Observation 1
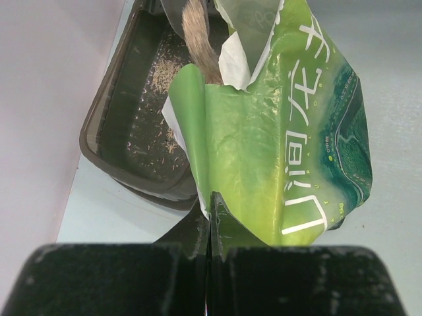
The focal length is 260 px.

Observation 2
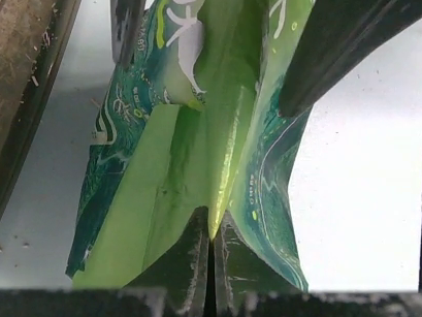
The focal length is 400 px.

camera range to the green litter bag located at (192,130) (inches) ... 6
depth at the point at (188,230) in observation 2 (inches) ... 5
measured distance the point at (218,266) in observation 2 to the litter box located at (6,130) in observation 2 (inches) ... 7
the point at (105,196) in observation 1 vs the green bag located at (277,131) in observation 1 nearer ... green bag located at (277,131) in observation 1
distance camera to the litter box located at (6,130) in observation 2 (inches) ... 9
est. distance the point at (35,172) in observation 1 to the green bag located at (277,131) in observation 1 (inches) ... 20
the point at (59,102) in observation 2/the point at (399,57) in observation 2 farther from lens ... point at (399,57) in observation 2
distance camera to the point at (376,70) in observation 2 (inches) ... 15
